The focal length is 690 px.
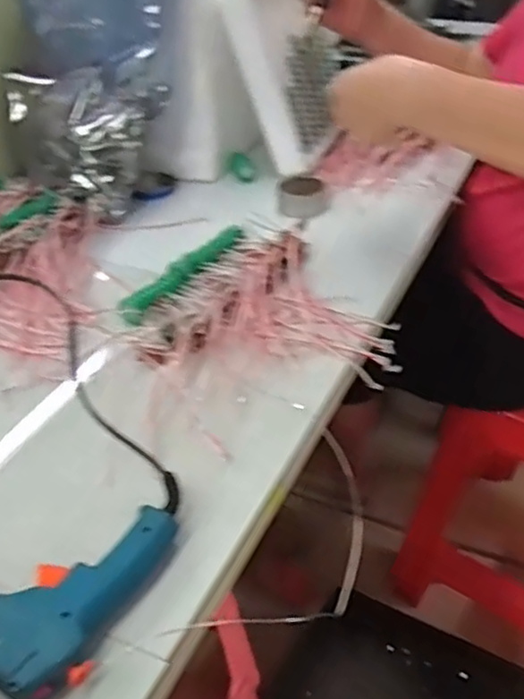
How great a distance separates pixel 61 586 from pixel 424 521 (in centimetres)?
91.9

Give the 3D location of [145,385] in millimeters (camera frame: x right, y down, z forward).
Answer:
(-103, 32, 606)

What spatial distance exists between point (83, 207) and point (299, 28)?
413 millimetres

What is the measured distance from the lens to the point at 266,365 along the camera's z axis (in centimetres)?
62.3

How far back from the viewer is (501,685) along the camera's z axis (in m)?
1.010

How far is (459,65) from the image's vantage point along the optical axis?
105.5 centimetres

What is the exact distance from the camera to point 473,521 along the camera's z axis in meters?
1.389

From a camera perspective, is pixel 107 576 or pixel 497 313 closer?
pixel 107 576

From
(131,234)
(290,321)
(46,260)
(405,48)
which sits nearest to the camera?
(290,321)

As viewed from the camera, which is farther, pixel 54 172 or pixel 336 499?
pixel 336 499

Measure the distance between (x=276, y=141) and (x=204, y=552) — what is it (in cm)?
61.3

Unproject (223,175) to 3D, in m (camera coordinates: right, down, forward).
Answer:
(-0.055, -0.247, 1.004)

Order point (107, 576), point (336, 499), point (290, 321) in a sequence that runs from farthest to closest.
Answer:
point (336, 499) > point (290, 321) > point (107, 576)

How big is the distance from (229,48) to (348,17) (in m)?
0.181

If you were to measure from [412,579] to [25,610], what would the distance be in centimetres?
97.0

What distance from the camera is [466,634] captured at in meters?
1.243

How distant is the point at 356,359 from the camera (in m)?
0.648

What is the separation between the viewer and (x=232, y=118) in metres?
0.964

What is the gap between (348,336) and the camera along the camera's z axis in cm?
67.6

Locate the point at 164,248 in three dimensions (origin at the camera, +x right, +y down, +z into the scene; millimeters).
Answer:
(-124, -127, 883)

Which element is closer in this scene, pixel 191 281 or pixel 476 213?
pixel 191 281

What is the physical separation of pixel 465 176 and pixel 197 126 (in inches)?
14.44

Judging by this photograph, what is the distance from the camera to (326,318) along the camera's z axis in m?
0.690
